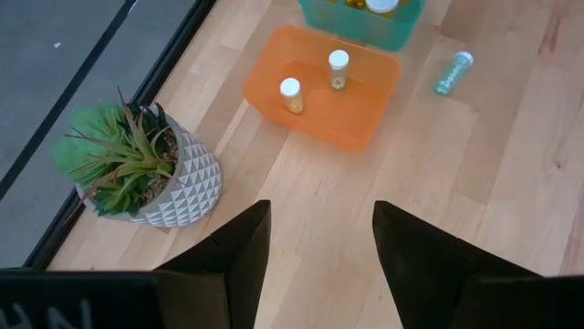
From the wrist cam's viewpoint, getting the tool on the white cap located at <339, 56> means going up.
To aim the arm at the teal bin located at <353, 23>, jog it 7.7cm to the right and 10.8cm up.
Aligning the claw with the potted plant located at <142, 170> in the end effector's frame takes 16.3cm to the left and 4.8cm down.
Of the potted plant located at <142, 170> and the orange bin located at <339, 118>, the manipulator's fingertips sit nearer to the potted plant.
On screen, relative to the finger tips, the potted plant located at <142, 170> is higher.
